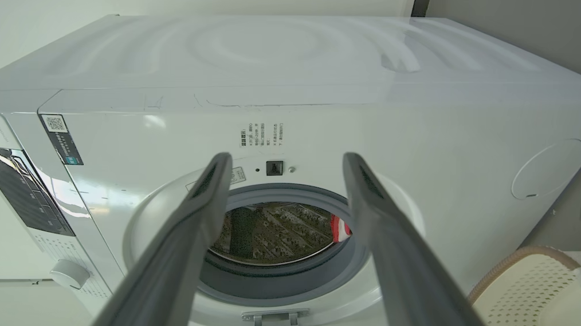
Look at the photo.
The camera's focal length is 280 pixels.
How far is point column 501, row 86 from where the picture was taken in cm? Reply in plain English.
The camera sees point column 501, row 86 at a depth of 36.7 cm.
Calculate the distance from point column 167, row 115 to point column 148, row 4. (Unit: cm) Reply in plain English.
Between point column 167, row 115 and point column 148, row 4, the distance is 65.8 cm.
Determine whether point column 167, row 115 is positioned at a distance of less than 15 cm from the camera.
Nope.
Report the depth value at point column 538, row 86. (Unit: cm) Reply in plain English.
The estimated depth of point column 538, row 86 from the camera is 37.2 cm.
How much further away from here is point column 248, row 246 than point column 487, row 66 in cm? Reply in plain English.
Point column 248, row 246 is more remote from the camera than point column 487, row 66 by 37.7 cm.
